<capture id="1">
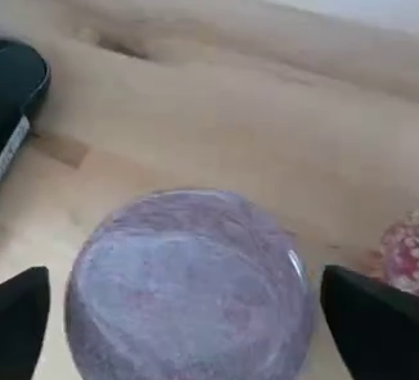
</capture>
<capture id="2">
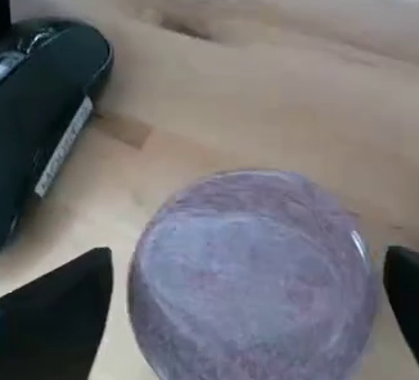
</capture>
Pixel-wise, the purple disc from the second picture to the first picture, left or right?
left

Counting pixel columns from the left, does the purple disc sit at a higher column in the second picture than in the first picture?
yes

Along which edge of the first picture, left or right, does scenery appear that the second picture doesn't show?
right

